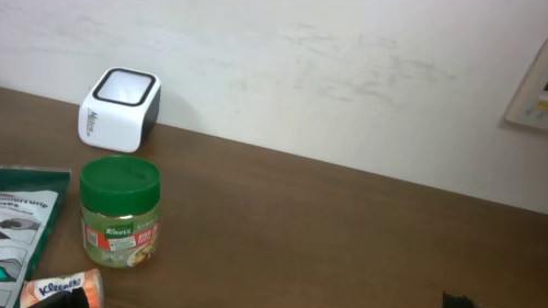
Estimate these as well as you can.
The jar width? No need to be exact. 6 centimetres
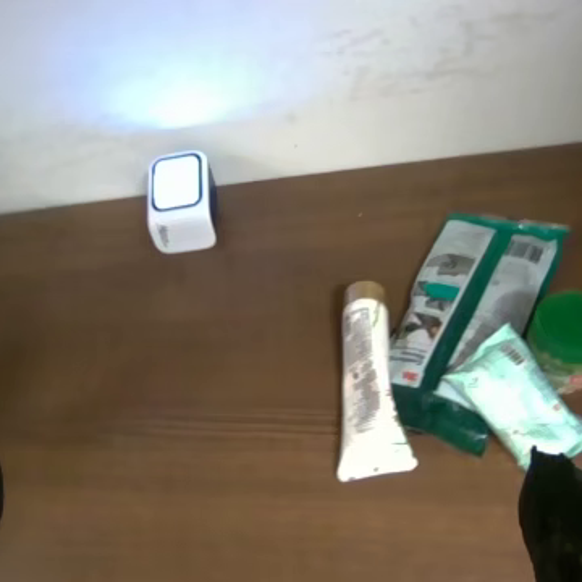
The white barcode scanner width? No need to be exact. 10 centimetres
